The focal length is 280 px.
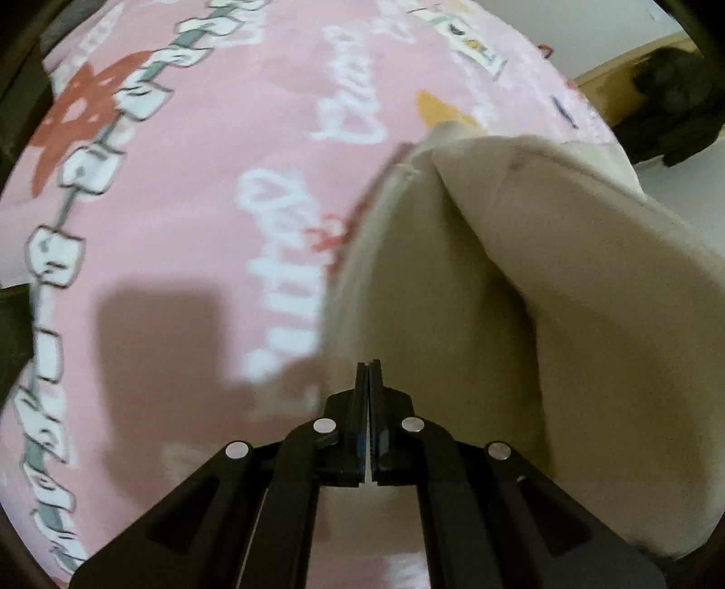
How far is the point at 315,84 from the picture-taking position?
0.581ft

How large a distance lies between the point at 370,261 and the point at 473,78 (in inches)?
13.26

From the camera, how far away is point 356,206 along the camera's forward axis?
18.3 centimetres

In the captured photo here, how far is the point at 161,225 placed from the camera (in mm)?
130

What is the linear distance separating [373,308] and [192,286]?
109 millimetres

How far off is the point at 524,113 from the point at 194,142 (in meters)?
0.460

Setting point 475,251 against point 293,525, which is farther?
point 475,251

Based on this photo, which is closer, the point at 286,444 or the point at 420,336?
the point at 286,444

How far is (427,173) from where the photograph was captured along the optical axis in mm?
189

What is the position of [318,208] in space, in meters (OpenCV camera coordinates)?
(-0.029, -0.060, 0.172)

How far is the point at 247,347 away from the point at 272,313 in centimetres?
2.4

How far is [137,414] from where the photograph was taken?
0.378 ft

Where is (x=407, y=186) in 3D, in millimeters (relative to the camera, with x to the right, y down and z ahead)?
(31, -81, 186)

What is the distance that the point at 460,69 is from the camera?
0.875 ft

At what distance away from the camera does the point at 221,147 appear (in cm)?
14.7

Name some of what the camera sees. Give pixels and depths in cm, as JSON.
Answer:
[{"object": "pink blanket", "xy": [203, 181], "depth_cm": 14.2}]

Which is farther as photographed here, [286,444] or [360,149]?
[360,149]

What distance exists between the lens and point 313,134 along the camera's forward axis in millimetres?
174
